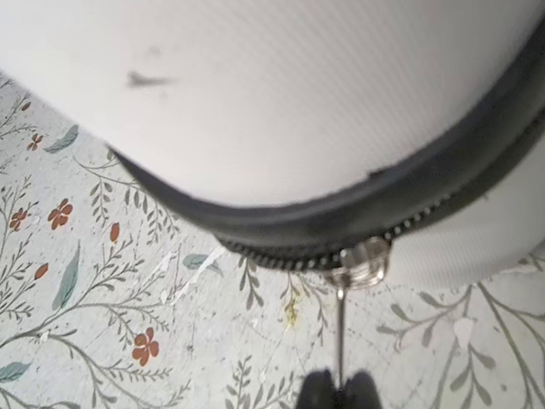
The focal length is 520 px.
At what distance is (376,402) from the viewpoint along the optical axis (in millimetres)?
89

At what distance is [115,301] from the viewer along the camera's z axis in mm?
265

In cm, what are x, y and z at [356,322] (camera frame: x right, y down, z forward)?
(3.2, 3.8, 19.6)

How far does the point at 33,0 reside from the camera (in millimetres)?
52

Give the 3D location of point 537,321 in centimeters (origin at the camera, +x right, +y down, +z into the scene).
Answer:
(8.4, 3.4, 16.2)

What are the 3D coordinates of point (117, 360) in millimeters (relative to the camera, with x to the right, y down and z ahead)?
(-64, 60, 252)

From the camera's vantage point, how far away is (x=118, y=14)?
0.051m

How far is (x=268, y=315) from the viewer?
217 mm

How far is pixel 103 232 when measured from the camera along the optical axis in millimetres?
287

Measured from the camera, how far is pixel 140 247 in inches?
10.61

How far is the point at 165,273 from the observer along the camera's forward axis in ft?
0.835

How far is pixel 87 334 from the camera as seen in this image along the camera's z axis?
267 mm
